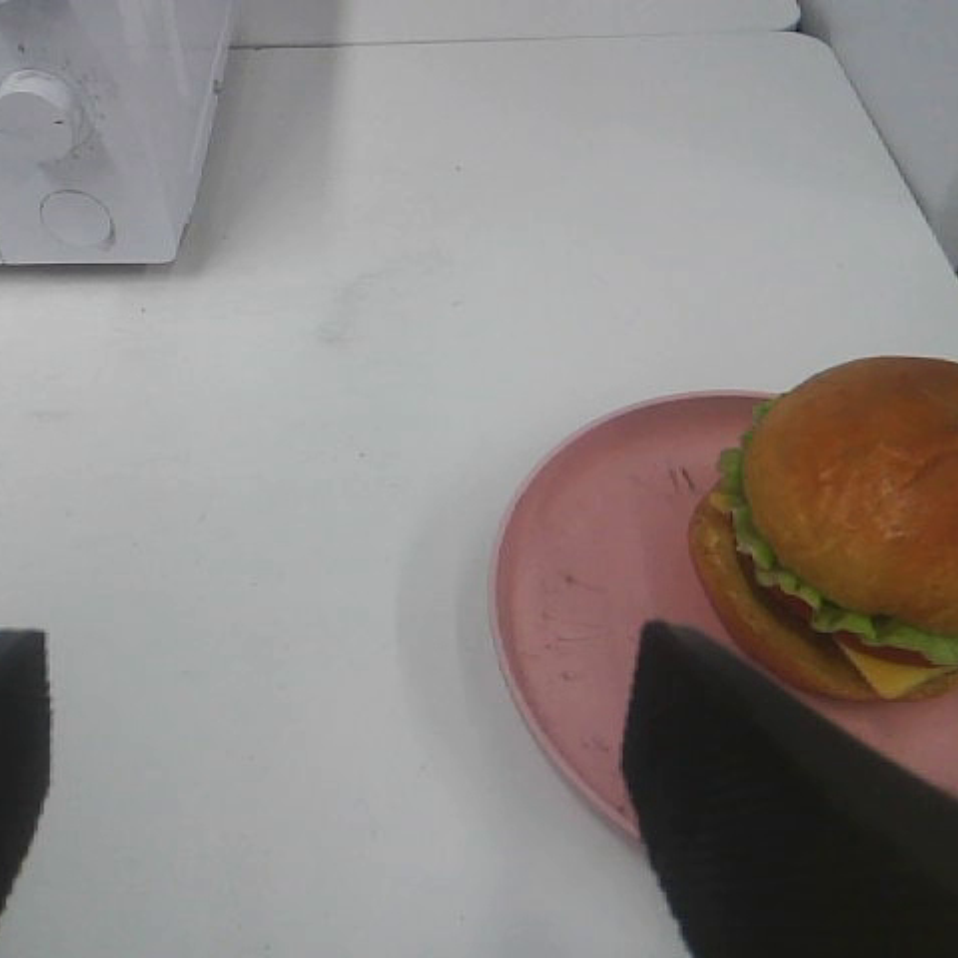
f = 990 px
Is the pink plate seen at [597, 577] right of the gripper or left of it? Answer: right
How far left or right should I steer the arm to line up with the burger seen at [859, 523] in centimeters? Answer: right by 17.0
